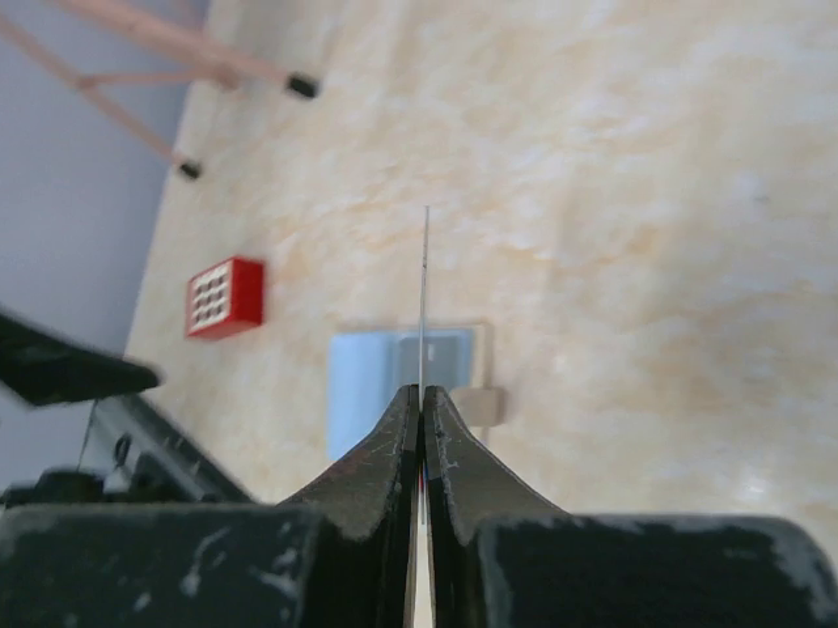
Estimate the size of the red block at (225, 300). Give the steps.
Real size ≈ 7.3 cm
Edge pixels: (225, 261), (225, 336)
Size in the image = 336 - 261 = 75 px
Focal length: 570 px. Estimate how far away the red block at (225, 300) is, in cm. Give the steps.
Depth = focal length × real size / size in the image = 570 × 7.3 / 75 = 55.5 cm
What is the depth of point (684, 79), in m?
0.29
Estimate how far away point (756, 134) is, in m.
0.27
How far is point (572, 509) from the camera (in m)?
0.30
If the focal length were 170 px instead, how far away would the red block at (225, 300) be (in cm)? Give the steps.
Depth = focal length × real size / size in the image = 170 × 7.3 / 75 = 16.5 cm
